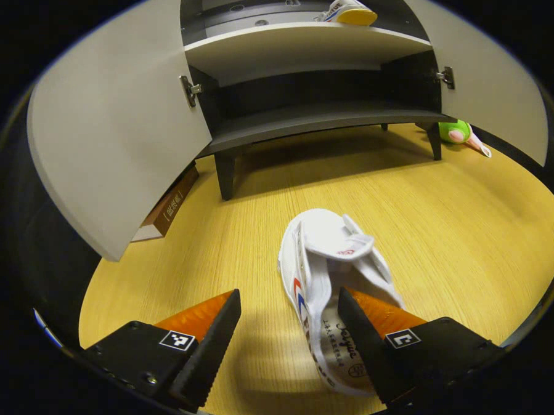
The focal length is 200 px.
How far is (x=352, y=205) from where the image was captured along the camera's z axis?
0.252 meters

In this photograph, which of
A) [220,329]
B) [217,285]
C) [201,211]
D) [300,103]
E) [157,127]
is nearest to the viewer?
[220,329]

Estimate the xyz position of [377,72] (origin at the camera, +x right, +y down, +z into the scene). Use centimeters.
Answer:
(26.5, -43.2, 36.8)

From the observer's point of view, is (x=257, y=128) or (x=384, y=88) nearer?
(x=257, y=128)

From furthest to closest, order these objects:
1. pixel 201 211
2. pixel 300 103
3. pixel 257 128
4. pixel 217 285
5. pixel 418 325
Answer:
pixel 300 103
pixel 201 211
pixel 257 128
pixel 217 285
pixel 418 325

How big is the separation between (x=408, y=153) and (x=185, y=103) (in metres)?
0.411

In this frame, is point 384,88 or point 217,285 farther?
point 384,88

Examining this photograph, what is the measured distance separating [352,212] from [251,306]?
17.7 centimetres

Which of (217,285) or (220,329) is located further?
(217,285)

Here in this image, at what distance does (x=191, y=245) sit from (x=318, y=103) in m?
0.421

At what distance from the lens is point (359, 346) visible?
80 millimetres

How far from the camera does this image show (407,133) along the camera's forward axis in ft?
1.373

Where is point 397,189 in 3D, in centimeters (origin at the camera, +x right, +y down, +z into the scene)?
(17.9, -3.1, 25.3)

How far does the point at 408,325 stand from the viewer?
0.070 meters

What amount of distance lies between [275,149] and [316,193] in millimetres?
248

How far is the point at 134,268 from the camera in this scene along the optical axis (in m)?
0.251

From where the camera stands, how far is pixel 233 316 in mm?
122

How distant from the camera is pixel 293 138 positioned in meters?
0.533

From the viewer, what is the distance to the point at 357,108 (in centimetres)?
28.9

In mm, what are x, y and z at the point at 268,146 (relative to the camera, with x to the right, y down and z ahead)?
(-26, -194, 526)

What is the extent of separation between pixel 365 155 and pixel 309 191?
6.57 inches

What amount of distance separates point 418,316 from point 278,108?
0.492m

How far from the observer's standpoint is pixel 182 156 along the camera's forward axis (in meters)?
0.189
